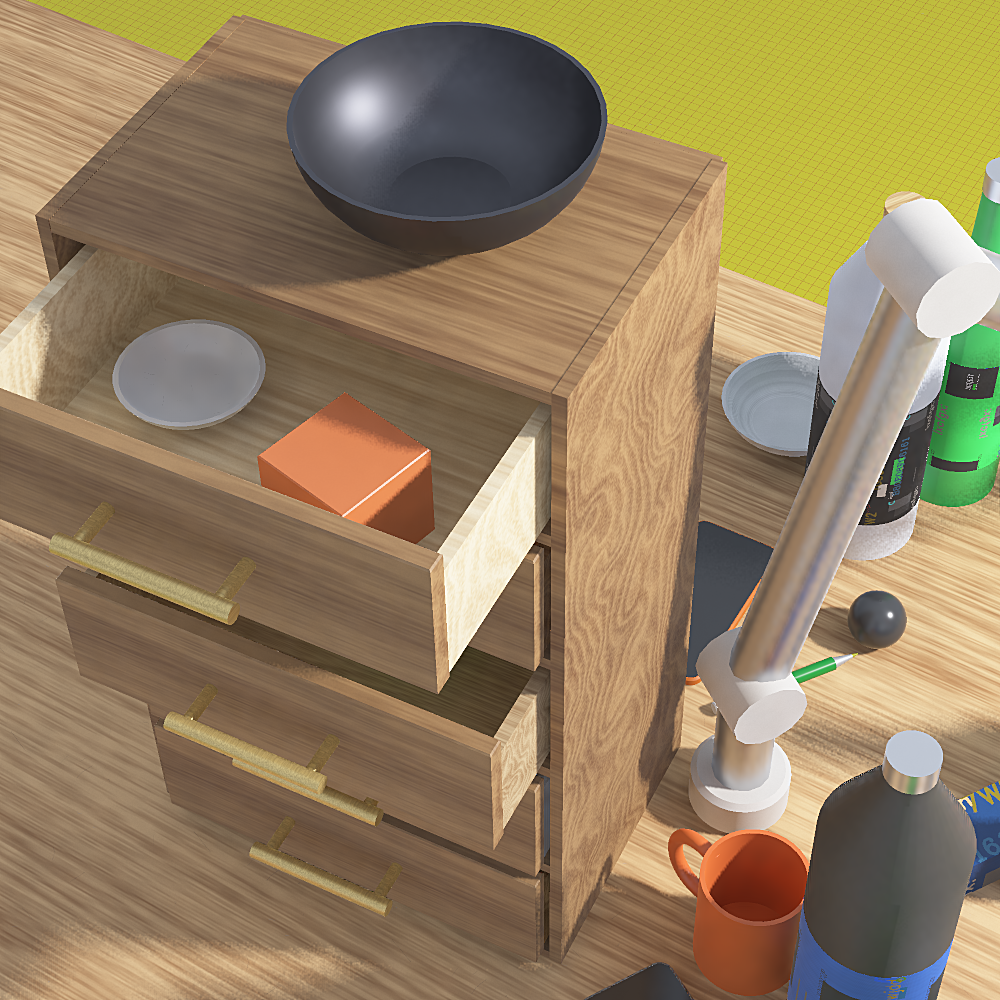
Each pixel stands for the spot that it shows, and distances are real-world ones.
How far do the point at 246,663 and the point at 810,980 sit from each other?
382mm

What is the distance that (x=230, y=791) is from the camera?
55.75 inches

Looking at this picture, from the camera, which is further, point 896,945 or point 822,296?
point 822,296

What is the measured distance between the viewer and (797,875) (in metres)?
1.359

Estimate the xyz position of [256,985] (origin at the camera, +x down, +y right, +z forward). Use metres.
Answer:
(0.315, -0.158, 1.385)

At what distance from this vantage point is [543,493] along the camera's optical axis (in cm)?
106.9

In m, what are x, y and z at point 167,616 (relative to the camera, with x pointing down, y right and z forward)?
(0.065, -0.187, 1.199)

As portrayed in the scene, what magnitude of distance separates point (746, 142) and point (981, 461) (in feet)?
5.270

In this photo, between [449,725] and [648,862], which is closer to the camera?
[449,725]

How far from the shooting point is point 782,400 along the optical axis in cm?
173.0

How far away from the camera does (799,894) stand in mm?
1366

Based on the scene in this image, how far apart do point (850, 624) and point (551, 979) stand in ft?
1.155

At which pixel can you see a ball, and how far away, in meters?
[877, 619], 1.533 meters

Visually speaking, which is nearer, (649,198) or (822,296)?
(649,198)

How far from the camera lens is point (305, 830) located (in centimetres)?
140.5

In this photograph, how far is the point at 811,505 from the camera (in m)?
1.261

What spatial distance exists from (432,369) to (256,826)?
41.7cm

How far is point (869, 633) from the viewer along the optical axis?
1.536 meters
